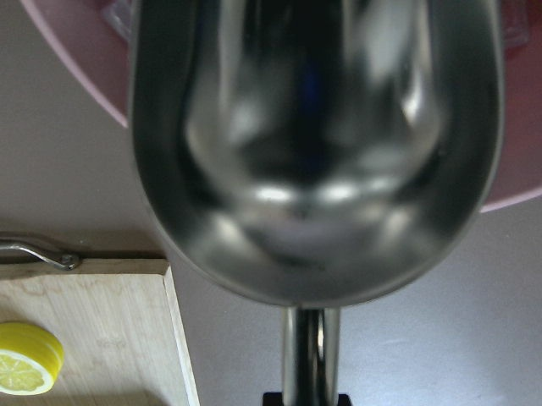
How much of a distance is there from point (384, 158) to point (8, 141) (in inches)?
8.31

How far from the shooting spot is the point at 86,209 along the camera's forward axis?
250 millimetres

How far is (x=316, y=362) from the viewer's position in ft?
0.372

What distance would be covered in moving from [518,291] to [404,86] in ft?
0.780

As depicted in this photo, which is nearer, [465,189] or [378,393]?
[465,189]

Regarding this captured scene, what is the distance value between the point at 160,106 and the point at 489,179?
0.382 feet

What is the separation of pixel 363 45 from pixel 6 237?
260 millimetres

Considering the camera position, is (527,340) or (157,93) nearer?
(157,93)

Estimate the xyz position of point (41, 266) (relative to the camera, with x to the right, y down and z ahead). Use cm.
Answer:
(-15.7, 4.4, 26.6)

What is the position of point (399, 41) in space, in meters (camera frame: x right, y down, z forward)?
(0.043, -0.054, 0.131)

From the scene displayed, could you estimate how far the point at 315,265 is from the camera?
12.5cm

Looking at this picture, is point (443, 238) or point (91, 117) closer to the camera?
point (443, 238)

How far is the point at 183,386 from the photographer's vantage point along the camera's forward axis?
1.091 feet

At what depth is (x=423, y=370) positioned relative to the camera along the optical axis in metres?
0.347

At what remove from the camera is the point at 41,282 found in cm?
26.6

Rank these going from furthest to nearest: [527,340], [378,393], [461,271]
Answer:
[378,393] → [527,340] → [461,271]

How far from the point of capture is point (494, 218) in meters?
0.255

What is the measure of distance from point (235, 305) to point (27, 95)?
194mm

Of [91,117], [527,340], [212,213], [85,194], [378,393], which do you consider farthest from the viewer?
[378,393]

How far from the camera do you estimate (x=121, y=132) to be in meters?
0.220

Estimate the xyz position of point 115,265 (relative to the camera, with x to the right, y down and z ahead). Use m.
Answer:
(-0.107, 0.043, 0.267)

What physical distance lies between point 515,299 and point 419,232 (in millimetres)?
219

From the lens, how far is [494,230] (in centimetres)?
26.0
